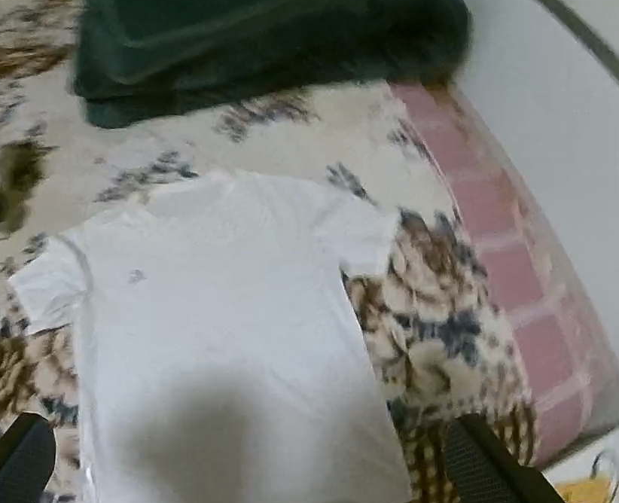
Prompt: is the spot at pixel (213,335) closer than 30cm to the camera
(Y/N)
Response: N

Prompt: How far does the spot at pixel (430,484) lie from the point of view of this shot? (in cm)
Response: It's roughly 60.5cm from the lens.

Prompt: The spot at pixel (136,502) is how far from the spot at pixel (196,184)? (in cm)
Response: I'd say 54.6cm.

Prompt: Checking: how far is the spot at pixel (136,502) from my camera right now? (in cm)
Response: 56.1cm, roughly.

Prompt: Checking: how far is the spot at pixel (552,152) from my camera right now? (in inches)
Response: The depth is 33.2in.

